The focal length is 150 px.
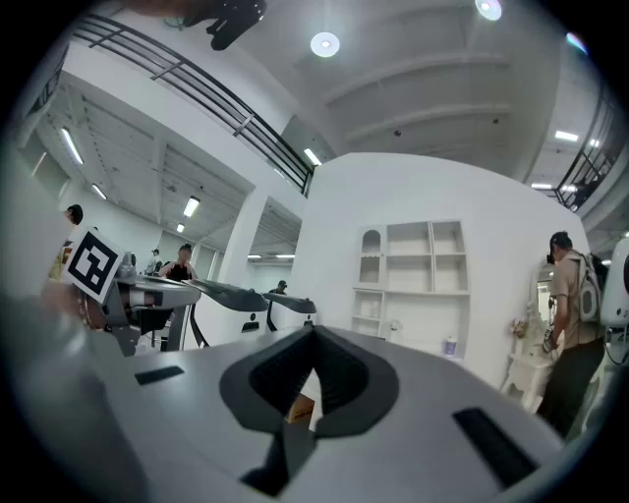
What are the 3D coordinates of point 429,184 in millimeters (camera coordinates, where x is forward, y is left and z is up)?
(1454, -1403, 839)

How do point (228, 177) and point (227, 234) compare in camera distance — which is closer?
point (228, 177)

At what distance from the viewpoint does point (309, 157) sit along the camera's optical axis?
4.12 metres

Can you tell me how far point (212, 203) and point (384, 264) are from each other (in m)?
3.44

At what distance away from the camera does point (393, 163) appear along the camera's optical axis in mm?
1858

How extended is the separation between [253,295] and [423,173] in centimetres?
234.1

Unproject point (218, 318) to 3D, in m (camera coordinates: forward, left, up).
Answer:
(0.735, 0.568, -0.390)

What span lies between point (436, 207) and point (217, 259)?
23.452ft

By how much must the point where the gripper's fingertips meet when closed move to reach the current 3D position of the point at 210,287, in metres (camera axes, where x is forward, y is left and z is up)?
(0.727, 0.675, -0.175)

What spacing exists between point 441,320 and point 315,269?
1551 millimetres

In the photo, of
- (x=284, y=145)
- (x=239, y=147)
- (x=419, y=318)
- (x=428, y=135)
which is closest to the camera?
(x=419, y=318)

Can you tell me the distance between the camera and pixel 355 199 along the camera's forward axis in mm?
2033

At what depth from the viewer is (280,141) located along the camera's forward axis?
99.29 inches

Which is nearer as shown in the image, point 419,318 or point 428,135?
point 419,318

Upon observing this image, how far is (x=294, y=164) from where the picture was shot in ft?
9.04

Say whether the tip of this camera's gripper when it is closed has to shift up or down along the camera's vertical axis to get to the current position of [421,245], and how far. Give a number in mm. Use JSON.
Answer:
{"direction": "up", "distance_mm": 129}

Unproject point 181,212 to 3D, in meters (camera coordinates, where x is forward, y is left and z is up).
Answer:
(3.185, 3.705, 1.100)

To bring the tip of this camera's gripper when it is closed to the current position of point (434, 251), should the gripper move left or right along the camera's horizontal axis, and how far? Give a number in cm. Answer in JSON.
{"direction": "right", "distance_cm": 101.1}

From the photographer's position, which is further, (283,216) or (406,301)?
(283,216)

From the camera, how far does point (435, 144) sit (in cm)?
315.1

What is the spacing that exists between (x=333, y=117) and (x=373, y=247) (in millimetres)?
4509

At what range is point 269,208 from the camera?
250.1 cm

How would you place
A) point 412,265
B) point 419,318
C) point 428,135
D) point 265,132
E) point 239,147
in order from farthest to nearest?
point 428,135 → point 265,132 → point 239,147 → point 412,265 → point 419,318

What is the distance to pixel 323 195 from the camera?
2.48m

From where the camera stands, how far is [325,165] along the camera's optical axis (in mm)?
2823

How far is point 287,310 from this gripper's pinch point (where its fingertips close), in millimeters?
1296

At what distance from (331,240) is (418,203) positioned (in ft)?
3.90
